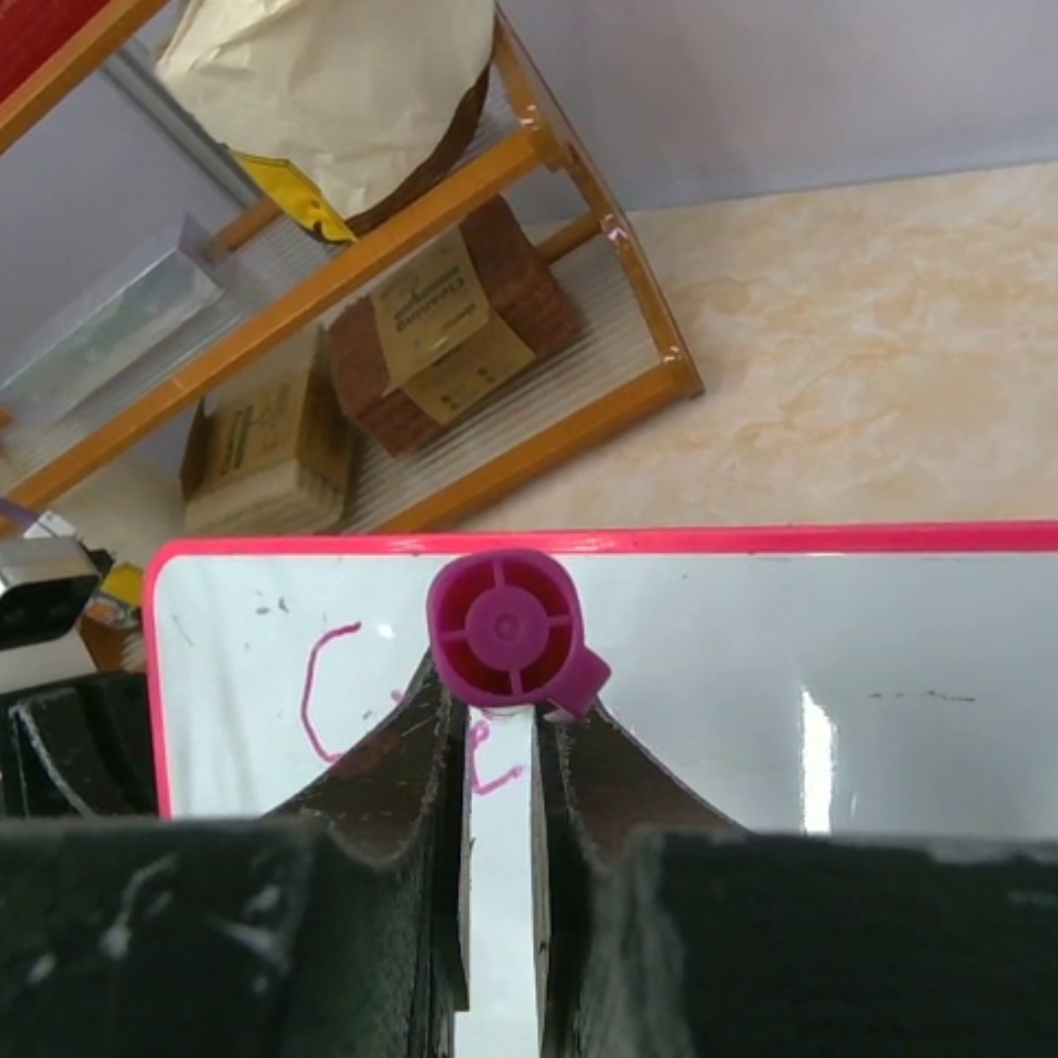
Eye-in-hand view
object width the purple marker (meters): 0.018
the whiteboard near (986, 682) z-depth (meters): 0.167
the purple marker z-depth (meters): 0.098
